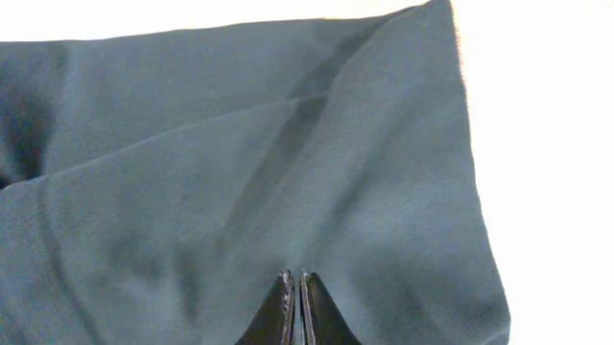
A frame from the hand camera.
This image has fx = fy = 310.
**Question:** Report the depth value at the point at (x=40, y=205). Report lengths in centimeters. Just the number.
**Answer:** 16

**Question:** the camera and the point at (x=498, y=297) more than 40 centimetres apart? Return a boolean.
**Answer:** False

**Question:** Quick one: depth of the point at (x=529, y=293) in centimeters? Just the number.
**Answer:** 16

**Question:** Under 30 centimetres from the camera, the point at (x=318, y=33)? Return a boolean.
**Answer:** True

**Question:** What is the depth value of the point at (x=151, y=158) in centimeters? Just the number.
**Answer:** 16

